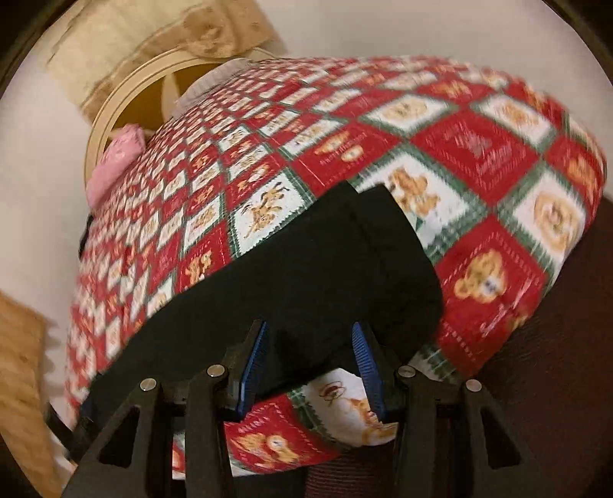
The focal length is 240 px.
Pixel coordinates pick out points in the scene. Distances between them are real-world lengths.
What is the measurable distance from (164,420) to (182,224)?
35.8 cm

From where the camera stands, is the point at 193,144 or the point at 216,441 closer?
the point at 216,441

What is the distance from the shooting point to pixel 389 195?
15.8cm

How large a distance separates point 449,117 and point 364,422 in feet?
0.891

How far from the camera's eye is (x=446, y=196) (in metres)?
0.142

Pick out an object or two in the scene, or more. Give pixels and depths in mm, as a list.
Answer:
- quilt (478, 153): 141 mm
- pants (290, 276): 161 mm

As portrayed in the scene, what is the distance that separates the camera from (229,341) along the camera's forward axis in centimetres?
16.1

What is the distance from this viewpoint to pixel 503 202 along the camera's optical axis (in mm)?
120

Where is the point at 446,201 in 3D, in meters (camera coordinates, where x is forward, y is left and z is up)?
(0.140, -0.096, 0.043)

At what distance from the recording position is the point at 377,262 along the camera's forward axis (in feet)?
0.453

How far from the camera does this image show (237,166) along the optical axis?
0.373 metres

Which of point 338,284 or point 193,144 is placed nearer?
point 338,284

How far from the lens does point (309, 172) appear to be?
0.218m

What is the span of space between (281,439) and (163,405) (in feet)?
0.352

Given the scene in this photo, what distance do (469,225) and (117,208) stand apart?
1149 mm

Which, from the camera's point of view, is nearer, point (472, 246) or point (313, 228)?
point (472, 246)

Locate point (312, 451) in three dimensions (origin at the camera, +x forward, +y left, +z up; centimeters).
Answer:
(12.1, -0.3, -12.6)

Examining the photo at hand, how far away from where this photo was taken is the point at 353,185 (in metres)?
0.181
